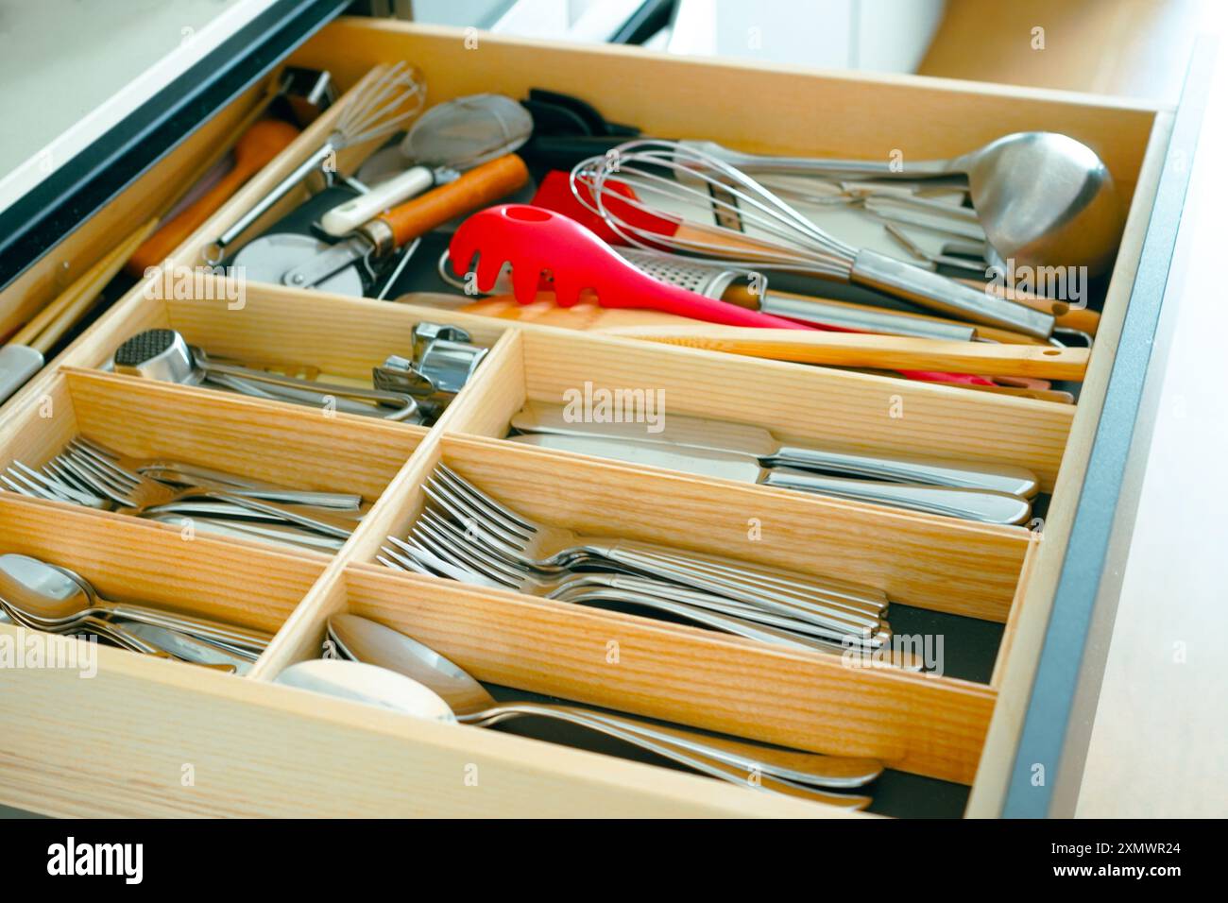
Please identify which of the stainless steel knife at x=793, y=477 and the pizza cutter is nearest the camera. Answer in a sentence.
That's the stainless steel knife.
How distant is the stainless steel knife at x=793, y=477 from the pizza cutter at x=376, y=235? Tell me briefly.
Roughly 262mm.
